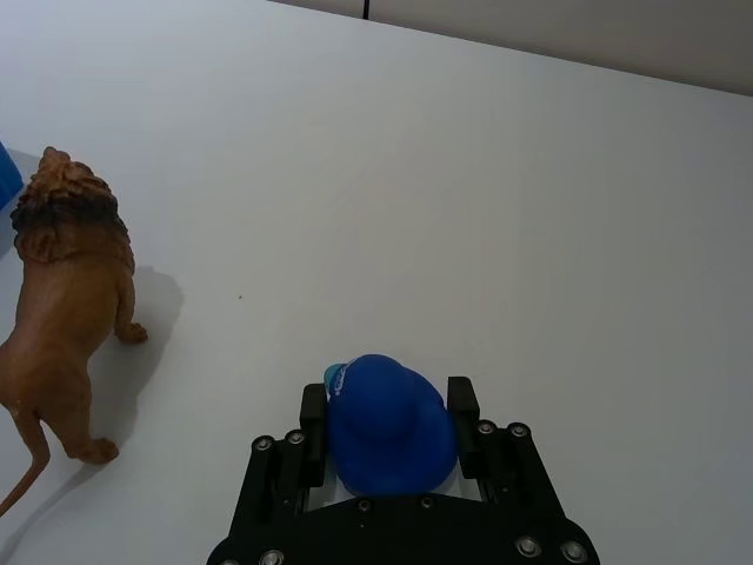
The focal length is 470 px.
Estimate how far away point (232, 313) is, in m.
0.203
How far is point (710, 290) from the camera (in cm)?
23.8
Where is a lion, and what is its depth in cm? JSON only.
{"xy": [60, 294], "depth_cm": 14.3}
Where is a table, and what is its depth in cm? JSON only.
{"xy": [494, 175], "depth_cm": 27.7}
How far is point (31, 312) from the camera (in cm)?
13.8
